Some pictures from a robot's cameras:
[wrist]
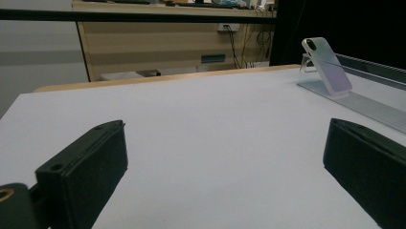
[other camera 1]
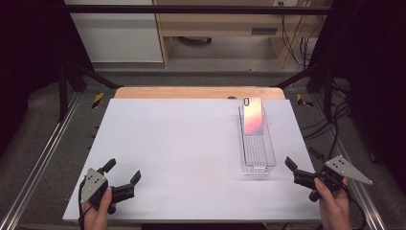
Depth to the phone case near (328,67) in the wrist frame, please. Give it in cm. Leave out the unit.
42.4

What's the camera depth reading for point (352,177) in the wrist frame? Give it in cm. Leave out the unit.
8.1

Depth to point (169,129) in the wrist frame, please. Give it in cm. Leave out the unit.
30.1

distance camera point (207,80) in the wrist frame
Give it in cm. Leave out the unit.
49.2

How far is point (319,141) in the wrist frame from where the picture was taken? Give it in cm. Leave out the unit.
29.3

